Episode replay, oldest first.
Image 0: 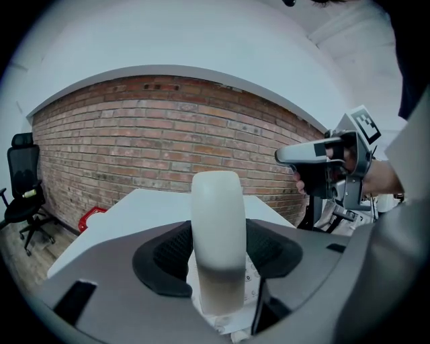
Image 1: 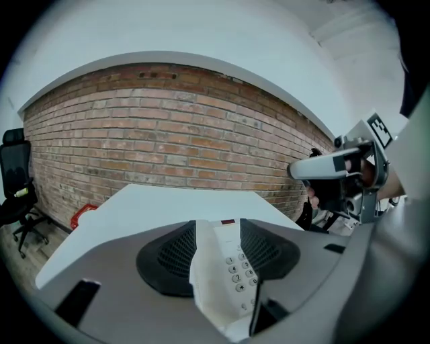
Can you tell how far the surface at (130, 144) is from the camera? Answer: 0.44 m
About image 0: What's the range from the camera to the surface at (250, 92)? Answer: 0.56 m
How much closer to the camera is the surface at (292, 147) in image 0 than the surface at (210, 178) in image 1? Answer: 0.47 m
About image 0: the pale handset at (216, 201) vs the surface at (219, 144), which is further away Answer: the surface at (219, 144)
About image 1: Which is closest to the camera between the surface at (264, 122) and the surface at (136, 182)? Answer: the surface at (136, 182)
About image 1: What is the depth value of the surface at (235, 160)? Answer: 0.61 m
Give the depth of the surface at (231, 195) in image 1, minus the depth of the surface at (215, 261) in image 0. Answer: 0.52 m
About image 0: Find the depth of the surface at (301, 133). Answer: 0.71 m
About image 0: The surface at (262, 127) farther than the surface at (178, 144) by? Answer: 0.08 m
